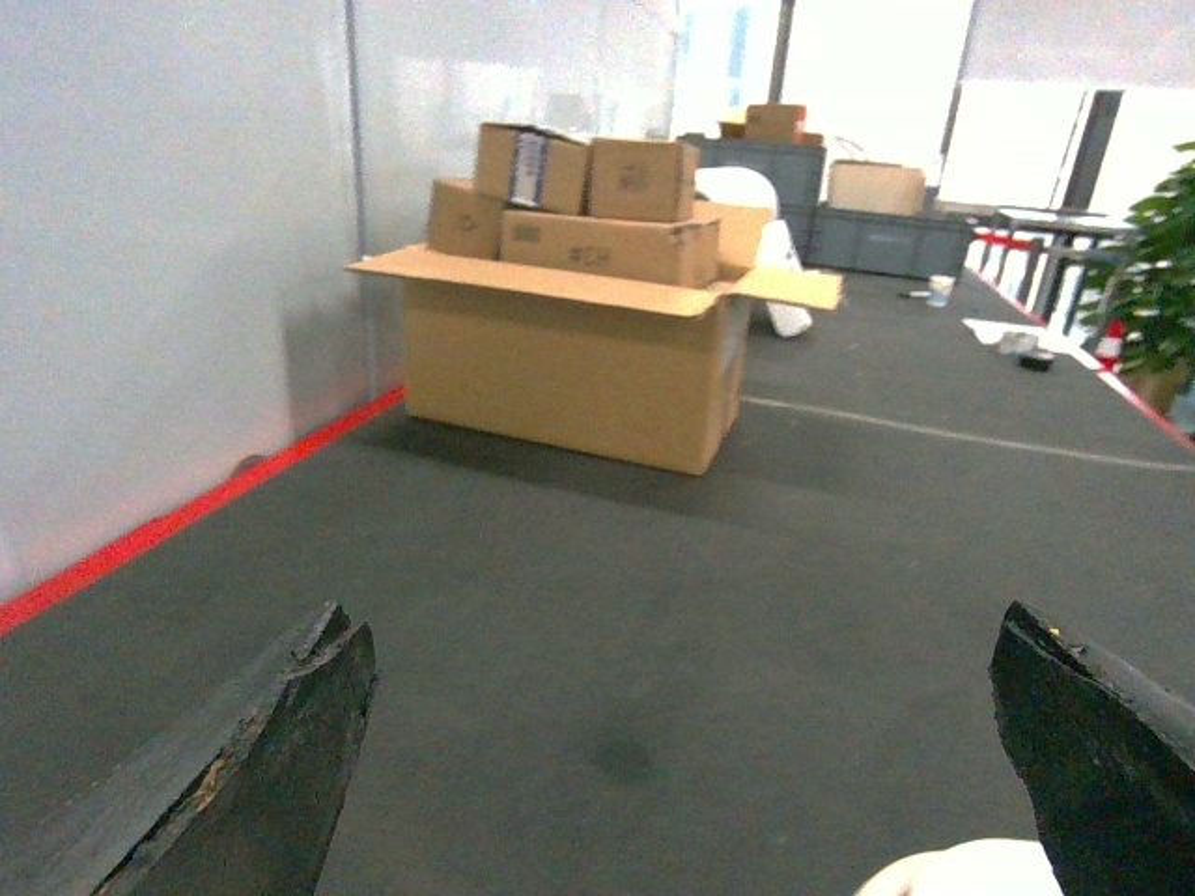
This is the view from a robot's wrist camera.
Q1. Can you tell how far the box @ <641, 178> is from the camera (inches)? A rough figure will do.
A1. roughly 38 inches

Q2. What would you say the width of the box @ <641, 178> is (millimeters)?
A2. roughly 128 millimeters

